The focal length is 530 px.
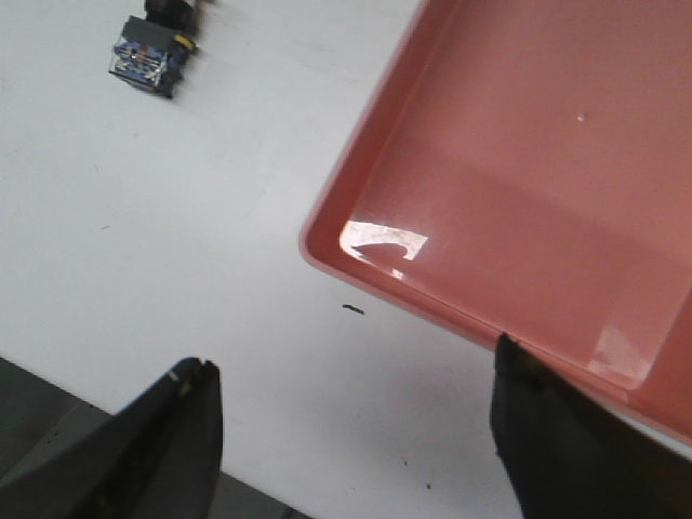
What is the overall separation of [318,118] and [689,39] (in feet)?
0.805

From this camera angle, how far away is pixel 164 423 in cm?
8.7

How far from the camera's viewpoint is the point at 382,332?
35.3 centimetres

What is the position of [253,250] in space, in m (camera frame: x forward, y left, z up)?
(0.360, 0.060, -0.002)

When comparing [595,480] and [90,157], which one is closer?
[595,480]

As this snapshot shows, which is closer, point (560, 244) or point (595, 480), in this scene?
point (595, 480)

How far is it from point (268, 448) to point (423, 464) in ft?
0.336

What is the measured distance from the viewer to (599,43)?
1.143 feet

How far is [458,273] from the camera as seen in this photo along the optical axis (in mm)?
347

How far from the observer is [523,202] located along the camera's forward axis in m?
0.348

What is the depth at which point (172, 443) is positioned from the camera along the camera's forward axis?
91 mm

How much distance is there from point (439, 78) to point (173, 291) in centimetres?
22.8

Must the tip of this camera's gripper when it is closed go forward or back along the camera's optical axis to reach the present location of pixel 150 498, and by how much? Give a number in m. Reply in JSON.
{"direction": "back", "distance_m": 0.035}

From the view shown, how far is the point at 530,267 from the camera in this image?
0.346 meters

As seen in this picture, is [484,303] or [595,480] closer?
[595,480]

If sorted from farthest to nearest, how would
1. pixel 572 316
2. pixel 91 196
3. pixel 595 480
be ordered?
pixel 91 196, pixel 572 316, pixel 595 480

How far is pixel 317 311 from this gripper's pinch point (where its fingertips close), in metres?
0.241

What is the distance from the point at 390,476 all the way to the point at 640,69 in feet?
1.016

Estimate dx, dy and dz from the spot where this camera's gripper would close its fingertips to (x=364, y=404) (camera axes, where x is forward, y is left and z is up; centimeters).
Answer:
(23.7, -1.2, -7.3)

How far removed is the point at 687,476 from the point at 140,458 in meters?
0.074

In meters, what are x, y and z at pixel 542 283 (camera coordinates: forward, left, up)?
(0.345, -0.129, -0.024)

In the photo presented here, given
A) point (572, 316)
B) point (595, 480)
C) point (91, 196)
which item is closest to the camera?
point (595, 480)

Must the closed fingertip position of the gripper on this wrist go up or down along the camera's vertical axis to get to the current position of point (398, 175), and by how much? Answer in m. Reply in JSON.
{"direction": "up", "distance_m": 0.079}

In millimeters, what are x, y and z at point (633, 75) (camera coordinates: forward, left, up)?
(347, -187, 111)

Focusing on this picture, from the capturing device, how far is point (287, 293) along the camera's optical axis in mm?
358

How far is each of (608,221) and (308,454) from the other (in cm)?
24.7

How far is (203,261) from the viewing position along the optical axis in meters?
0.361
